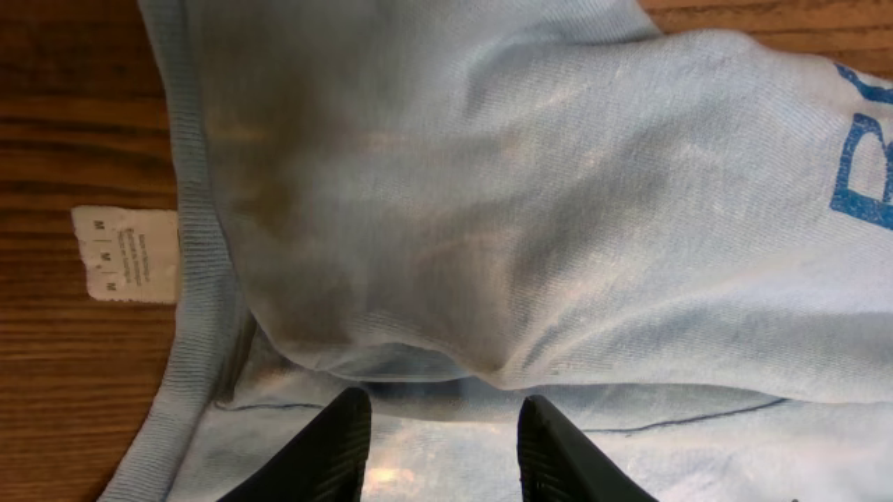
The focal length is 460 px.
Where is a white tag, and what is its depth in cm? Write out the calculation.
Position in the image: (126, 236)
Opposite edges: (81, 254), (177, 254)
Size in the image = 177 - 81 = 96 px
Physical size ≈ 2.3 cm
Distance = focal length * physical size / size in the image = 460 * 2.3 / 96 = 11.0 cm
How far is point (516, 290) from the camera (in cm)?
12.7
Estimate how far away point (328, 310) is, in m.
0.125
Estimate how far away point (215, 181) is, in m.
0.112
